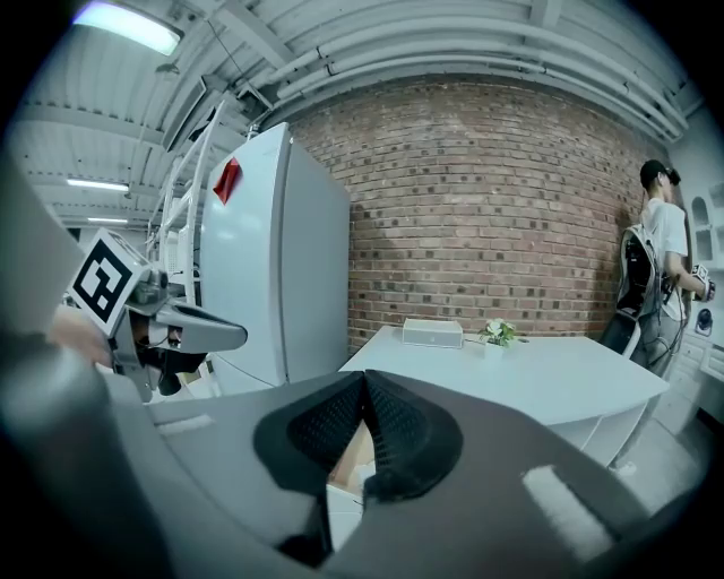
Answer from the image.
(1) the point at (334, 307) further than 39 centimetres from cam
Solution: yep
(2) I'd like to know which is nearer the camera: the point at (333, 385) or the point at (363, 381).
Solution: the point at (333, 385)
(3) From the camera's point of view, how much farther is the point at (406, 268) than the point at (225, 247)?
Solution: 40.9 centimetres
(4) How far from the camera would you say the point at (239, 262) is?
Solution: 45.0 centimetres
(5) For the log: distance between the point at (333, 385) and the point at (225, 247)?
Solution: 63.2 centimetres
